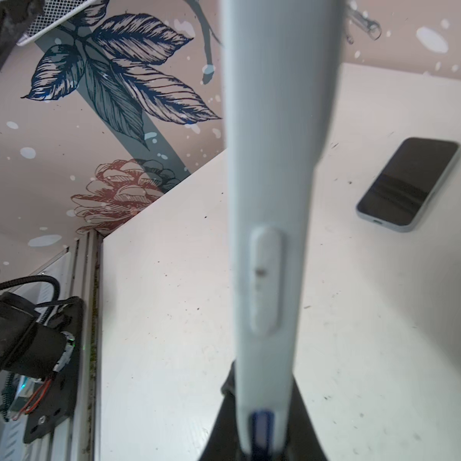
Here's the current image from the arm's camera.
Determine the physical width of the phone. Reply in plain English. The phone has a width of 72 mm.
From where this photo was taken, how far away is the phone? Reply in plain English. Measured from the camera, the phone is 325 mm away.
